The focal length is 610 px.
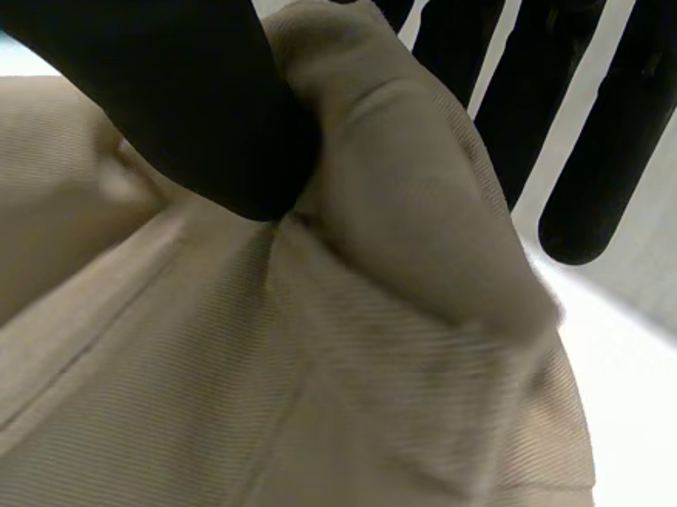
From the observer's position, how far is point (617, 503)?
0.33 meters

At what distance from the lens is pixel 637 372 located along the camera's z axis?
479mm

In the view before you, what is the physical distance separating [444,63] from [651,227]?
497 mm

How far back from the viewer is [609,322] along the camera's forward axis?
1.782 feet

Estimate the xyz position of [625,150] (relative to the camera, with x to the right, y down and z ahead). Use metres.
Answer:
(0.061, -0.022, 0.124)

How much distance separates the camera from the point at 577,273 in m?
0.61

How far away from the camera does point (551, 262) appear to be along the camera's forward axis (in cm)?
60.7

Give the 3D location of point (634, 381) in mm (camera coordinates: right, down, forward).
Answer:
(234, 102, 463)

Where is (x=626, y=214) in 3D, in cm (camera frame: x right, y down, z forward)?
(28.1, -3.7, 57.0)

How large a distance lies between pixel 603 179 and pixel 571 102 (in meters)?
0.49

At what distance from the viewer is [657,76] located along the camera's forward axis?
11.8cm

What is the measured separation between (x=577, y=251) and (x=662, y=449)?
340mm

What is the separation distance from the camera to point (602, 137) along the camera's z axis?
125mm

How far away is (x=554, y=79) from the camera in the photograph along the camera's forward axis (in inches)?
5.38

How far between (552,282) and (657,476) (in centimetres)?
22.9

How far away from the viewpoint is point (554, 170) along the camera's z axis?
59.5cm
